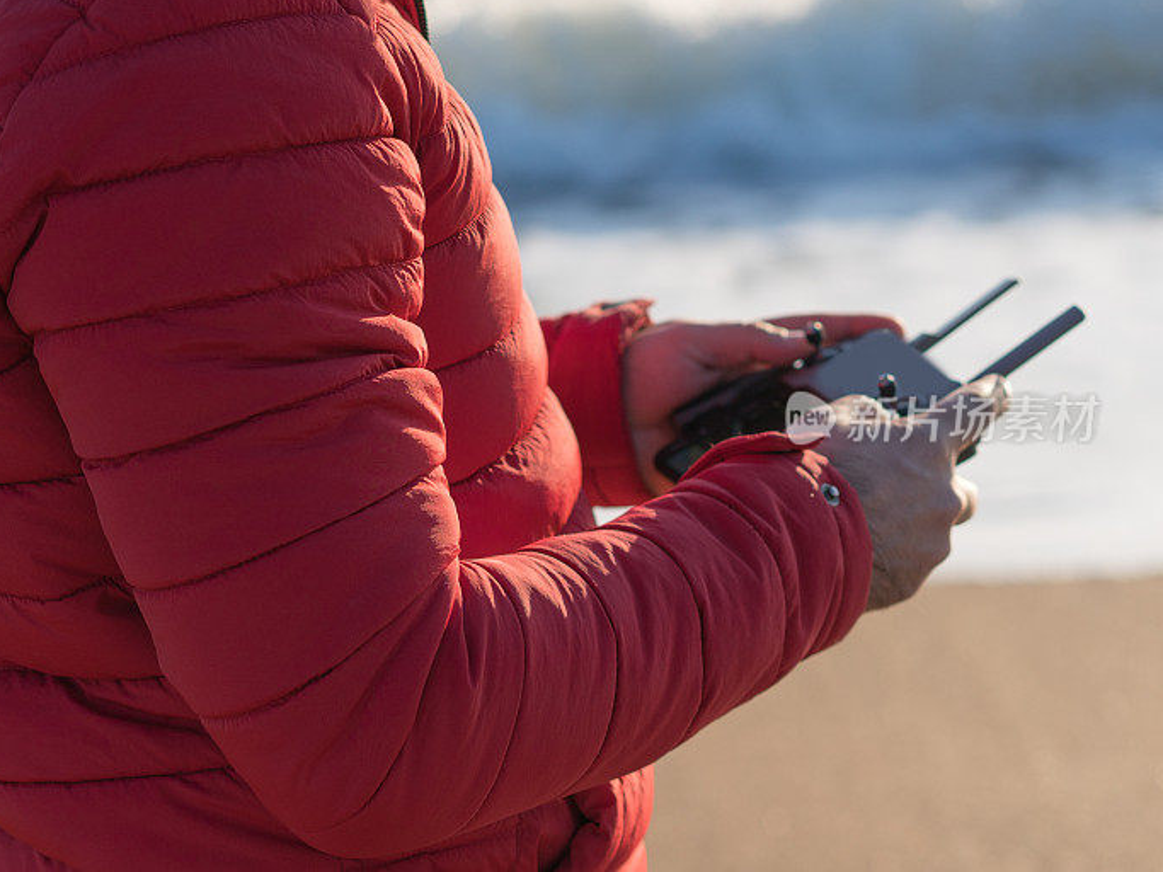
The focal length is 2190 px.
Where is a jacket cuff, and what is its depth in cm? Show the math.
Position in the image: (814, 525)
Edge pixels: (761, 433), (864, 612)
Apparent span = √((864 − 761)² + (612 − 433)²) = 207 px
Physical span ≈ 10.2 cm
Distance = focal length × physical span / apparent span = 2190 × 10.2 / 207 = 107.9 cm
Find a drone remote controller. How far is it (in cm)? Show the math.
Position in the image: (843, 378)
Edge pixels: (659, 453), (1082, 314)
Apparent span = √((1082 − 659)² + (453 − 314)²) = 445 px
Physical span ≈ 27.7 cm
Distance = focal length × physical span / apparent span = 2190 × 27.7 / 445 = 136.3 cm
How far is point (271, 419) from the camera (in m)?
0.931
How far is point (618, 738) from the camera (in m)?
1.040
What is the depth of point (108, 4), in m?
0.920
